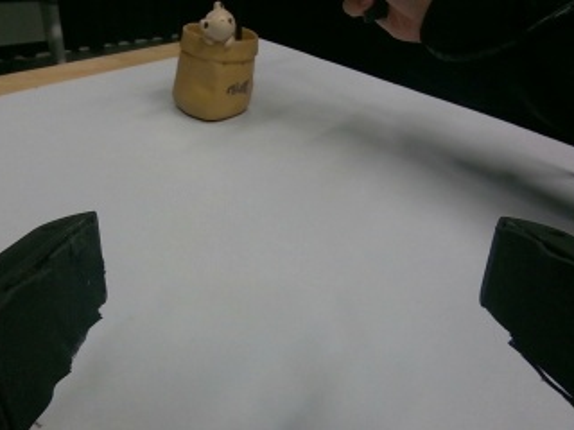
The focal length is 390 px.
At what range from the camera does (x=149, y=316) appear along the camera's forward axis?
19.9cm

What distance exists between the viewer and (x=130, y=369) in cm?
17.5

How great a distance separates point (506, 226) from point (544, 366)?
2.8cm

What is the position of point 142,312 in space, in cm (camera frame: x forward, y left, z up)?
(20.0, 7.7, -5.2)

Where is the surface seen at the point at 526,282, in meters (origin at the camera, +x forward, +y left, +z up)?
(0.082, -0.048, -0.014)

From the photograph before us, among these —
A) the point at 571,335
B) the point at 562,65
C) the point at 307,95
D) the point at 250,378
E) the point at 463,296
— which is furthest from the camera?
the point at 307,95

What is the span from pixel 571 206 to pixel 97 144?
43.9 centimetres

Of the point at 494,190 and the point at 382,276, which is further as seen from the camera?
the point at 494,190

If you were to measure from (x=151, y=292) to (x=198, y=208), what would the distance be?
0.08 metres

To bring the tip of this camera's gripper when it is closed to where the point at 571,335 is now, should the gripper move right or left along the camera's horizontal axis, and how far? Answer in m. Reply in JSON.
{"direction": "right", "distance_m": 0.050}

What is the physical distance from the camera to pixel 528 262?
8.1 centimetres

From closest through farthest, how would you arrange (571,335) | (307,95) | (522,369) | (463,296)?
(571,335), (522,369), (463,296), (307,95)

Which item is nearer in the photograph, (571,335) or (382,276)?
(571,335)

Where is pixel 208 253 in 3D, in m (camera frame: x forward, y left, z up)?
(0.245, 0.050, -0.025)

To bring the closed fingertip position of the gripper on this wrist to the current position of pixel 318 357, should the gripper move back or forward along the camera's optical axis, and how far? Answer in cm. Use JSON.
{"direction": "forward", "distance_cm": 8.8}

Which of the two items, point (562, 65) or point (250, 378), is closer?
point (250, 378)

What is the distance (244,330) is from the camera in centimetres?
20.5

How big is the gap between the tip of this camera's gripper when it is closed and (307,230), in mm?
170

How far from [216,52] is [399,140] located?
0.706ft

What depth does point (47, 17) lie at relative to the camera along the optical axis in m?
1.49

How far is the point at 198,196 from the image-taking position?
0.29 metres

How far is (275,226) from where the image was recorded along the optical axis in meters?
0.28

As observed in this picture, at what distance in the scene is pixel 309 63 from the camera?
23.51 inches

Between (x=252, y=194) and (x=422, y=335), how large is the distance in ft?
0.51

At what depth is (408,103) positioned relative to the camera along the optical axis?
0.53m

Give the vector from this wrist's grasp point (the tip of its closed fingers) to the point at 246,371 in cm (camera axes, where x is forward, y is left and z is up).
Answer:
(7.3, 2.0, -6.8)

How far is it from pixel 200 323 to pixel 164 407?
47 mm
